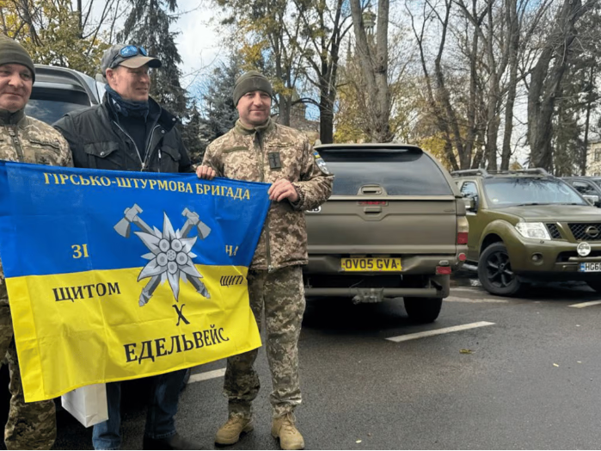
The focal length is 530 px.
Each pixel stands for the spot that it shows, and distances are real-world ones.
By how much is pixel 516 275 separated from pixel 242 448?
18.8 ft

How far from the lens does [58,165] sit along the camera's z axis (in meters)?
2.43

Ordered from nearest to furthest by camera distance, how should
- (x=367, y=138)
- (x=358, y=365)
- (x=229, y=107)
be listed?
(x=358, y=365) < (x=367, y=138) < (x=229, y=107)

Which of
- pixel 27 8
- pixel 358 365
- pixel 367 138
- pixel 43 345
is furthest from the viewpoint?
pixel 367 138

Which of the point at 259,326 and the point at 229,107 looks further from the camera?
the point at 229,107

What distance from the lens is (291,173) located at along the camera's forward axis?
320cm

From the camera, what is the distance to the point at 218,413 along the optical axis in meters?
3.58

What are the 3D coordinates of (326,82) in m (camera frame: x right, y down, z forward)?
(1.09, -6.13, 22.87)

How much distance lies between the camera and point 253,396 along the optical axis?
125 inches

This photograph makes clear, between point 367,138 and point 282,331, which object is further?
point 367,138

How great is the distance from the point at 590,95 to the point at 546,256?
1380 inches

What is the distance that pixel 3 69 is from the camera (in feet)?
7.18

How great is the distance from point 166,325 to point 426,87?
27908 mm

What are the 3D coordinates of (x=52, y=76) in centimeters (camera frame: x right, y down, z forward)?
(-168, -101, 351)

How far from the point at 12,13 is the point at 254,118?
451 inches

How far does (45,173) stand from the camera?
226 centimetres

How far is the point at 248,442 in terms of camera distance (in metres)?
3.15

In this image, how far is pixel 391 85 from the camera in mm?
26842

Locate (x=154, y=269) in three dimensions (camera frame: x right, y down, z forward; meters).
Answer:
(-0.74, 0.22, 2.64)

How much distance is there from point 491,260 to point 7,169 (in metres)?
7.25

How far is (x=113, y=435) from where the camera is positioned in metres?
2.63

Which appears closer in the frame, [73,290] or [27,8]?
[73,290]

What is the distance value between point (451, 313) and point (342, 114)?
80.2 feet
